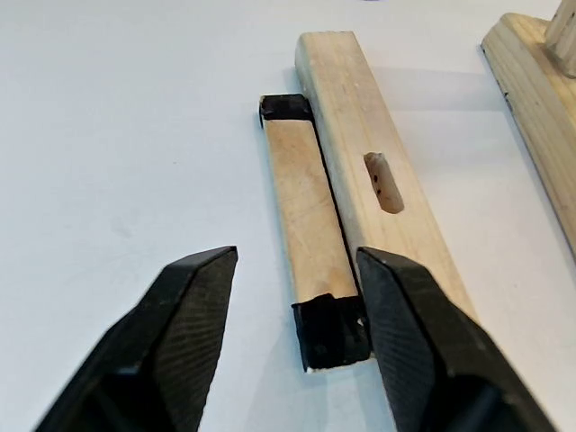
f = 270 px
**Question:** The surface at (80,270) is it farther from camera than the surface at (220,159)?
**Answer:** no

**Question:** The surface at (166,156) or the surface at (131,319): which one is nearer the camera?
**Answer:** surface at (131,319)

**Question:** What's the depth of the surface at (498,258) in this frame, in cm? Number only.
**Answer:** 14.0

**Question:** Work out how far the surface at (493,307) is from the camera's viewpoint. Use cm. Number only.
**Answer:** 12.8

